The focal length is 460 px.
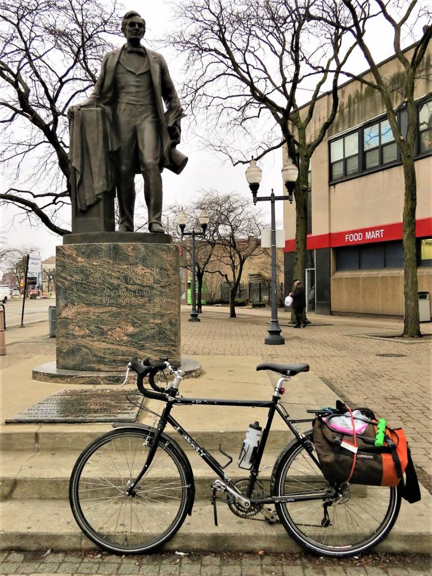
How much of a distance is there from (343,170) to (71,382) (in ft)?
68.9

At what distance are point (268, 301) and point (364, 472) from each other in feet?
126

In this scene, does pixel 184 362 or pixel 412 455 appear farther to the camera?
pixel 184 362

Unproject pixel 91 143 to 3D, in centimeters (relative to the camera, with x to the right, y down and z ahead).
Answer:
(-158, -184, 586)

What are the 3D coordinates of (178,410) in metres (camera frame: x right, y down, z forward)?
(-0.35, 1.14, 4.29)

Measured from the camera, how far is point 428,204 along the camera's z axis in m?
18.4

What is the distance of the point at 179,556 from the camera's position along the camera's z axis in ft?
9.41

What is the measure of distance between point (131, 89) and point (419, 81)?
664 inches

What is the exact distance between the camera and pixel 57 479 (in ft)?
10.9

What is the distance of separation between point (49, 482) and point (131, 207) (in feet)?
12.9

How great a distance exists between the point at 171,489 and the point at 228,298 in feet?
143

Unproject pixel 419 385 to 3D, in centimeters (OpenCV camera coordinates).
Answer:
(331, 157, 748)

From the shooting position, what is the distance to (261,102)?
17828 mm

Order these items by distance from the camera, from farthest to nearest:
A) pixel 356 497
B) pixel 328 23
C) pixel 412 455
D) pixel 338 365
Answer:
pixel 328 23
pixel 338 365
pixel 412 455
pixel 356 497

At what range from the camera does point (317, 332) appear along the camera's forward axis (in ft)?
52.7

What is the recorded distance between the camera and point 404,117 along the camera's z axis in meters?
19.7

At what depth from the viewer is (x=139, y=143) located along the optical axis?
594 cm

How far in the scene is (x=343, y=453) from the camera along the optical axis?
257 cm

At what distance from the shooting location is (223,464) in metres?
3.28

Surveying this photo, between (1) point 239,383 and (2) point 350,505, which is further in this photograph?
(1) point 239,383

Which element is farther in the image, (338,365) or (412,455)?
(338,365)

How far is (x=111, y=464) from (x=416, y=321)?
40.6 ft

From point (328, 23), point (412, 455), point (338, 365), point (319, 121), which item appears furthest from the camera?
point (319, 121)
